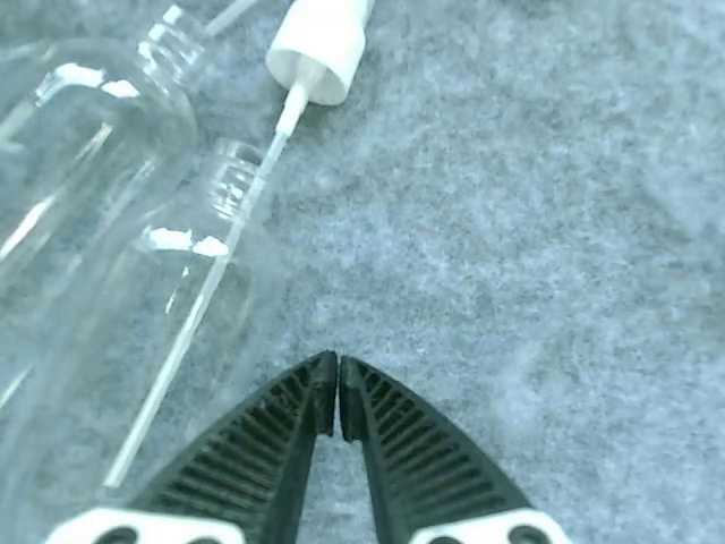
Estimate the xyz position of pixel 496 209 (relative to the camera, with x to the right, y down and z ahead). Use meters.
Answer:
(0.033, -0.017, 0.140)

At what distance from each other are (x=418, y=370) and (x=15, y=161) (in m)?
0.127

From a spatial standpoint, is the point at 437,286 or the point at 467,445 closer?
the point at 467,445

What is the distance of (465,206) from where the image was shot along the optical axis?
14.0 cm

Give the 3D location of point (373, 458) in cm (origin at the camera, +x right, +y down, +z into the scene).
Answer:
(0.0, 3.4, 9.2)

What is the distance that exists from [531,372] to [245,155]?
97 mm

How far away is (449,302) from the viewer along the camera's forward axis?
0.136 metres

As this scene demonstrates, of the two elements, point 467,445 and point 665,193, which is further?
point 665,193

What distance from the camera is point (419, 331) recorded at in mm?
135

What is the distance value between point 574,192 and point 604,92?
31 mm

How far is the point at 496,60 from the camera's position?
0.481ft

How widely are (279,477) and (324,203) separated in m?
0.077

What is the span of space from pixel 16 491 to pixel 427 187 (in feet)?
0.437

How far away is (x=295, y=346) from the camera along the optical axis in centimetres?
13.5

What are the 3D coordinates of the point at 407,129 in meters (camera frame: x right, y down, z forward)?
(0.009, -0.040, 0.144)

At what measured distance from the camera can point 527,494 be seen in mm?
128

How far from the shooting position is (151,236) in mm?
140

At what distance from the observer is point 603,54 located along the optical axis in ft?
0.480

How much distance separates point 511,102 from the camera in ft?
0.474

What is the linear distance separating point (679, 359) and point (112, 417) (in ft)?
0.483

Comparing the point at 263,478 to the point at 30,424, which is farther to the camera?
the point at 30,424
